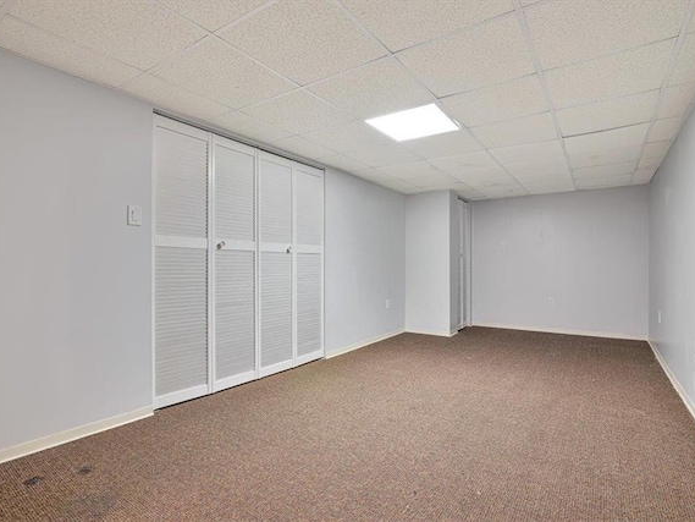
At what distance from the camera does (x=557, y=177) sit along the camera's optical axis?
4.86m

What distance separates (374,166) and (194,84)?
2.35 meters

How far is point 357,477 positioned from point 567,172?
14.3 feet

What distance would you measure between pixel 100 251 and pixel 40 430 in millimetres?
1095

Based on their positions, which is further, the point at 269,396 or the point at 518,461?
the point at 269,396

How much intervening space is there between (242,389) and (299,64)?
2629mm

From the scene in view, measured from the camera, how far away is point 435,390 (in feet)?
10.8

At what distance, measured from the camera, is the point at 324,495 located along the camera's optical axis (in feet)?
5.89

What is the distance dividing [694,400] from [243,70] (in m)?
3.76

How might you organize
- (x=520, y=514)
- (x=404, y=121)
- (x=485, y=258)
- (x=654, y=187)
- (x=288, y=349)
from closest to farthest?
(x=520, y=514)
(x=404, y=121)
(x=288, y=349)
(x=654, y=187)
(x=485, y=258)

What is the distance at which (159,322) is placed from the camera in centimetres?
284

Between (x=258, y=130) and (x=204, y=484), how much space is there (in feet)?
8.60

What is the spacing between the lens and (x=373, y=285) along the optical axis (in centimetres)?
529

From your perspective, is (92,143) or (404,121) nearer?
(92,143)

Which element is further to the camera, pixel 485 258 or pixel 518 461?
pixel 485 258

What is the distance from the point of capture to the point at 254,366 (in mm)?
3600

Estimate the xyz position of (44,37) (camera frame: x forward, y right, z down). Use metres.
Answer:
(1.97, -1.56, -1.15)

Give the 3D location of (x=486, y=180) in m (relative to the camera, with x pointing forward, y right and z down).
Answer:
(5.02, 1.88, -1.09)

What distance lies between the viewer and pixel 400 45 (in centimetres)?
196

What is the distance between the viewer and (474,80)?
7.56 ft

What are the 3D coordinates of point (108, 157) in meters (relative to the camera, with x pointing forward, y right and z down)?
(2.55, -1.59, -0.69)

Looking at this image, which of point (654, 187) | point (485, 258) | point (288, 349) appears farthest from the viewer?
point (485, 258)

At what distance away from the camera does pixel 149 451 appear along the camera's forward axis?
88.2 inches
